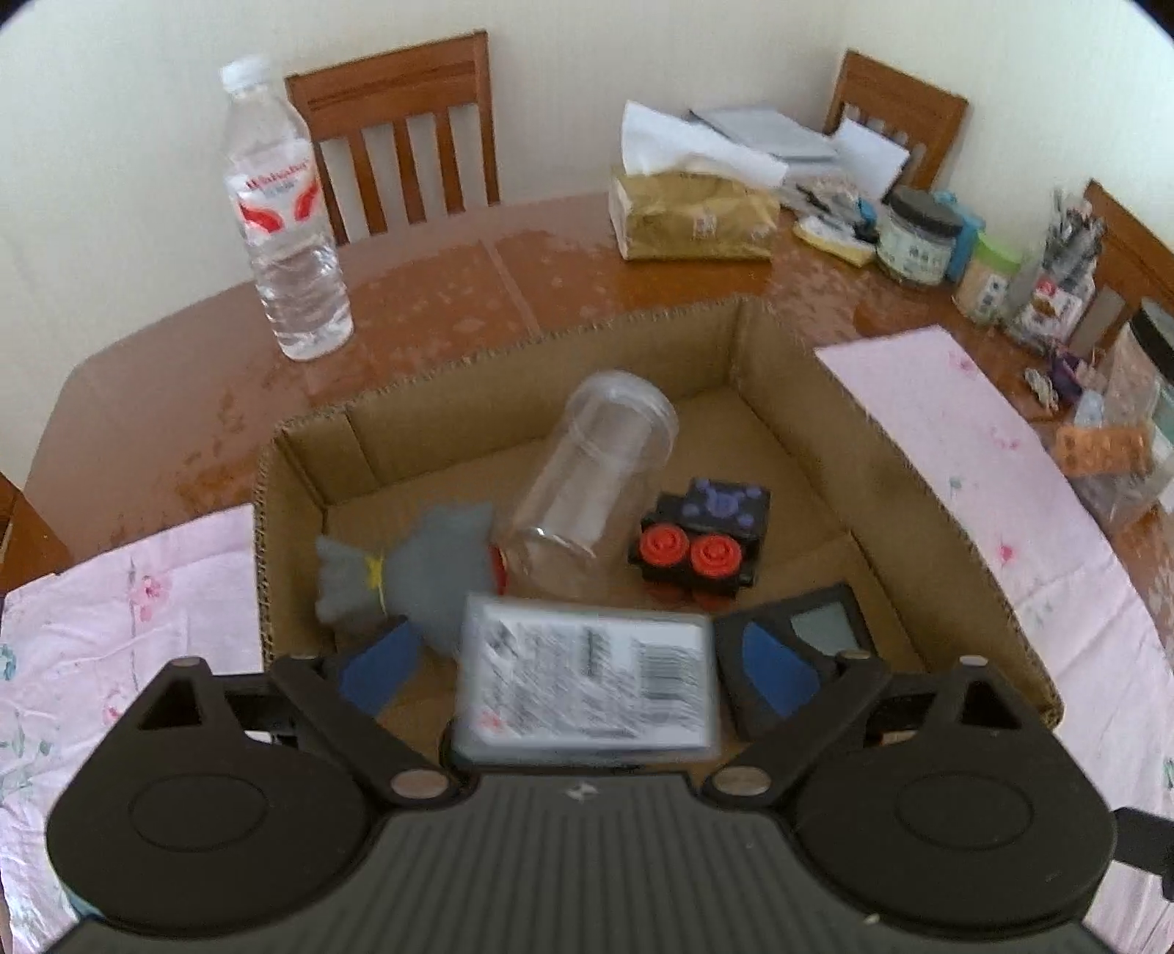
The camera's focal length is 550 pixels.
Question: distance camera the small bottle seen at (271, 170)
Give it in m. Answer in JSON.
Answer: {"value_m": 0.243}

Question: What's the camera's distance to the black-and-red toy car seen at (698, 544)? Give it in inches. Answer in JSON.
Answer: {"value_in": 8.2}

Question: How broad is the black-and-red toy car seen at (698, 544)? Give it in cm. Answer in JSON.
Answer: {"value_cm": 4.8}

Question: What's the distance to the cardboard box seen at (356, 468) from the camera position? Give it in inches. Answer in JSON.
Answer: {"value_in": 9.8}

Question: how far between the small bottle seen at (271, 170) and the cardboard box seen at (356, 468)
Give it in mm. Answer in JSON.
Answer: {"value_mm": 193}

